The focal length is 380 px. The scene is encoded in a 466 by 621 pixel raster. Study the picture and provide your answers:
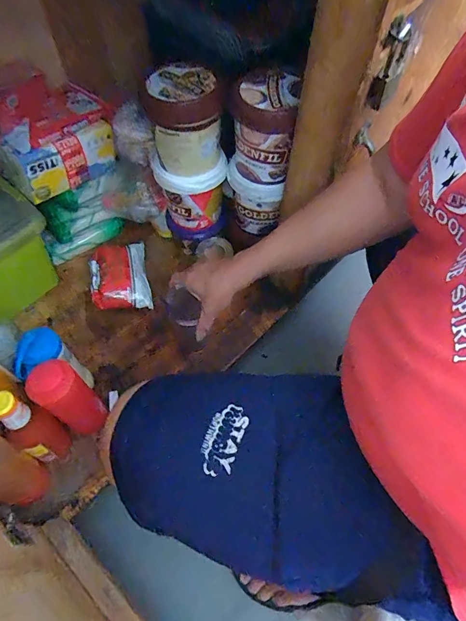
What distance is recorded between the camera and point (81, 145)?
0.711 meters

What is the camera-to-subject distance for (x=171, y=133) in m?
0.573

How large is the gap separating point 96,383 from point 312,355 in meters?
0.476

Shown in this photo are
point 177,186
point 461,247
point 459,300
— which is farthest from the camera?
point 177,186

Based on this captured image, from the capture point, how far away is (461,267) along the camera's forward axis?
228mm

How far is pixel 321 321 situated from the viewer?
898mm

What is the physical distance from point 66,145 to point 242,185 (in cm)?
33.5

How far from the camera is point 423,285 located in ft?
0.900

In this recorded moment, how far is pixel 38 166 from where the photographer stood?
66.3 centimetres

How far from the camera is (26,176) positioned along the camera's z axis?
659mm

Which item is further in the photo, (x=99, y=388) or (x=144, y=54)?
(x=144, y=54)

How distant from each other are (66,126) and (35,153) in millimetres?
83

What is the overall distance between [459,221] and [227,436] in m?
0.258

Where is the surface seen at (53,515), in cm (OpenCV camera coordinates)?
(-28.1, 32.2, 59.0)

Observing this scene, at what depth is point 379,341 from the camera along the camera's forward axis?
0.286 meters

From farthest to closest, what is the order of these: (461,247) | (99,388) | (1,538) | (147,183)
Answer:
(147,183)
(99,388)
(1,538)
(461,247)

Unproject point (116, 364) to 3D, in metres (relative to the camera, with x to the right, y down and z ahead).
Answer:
(-0.228, 0.106, 0.734)

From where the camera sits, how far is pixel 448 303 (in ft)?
0.749

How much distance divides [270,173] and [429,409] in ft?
1.608

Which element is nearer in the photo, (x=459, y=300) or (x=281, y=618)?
(x=459, y=300)

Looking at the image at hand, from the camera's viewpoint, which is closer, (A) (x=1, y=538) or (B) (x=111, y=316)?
(A) (x=1, y=538)

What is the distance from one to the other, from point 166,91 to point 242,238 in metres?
0.317

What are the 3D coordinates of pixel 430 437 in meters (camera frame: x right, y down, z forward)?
(0.109, 0.070, 0.208)
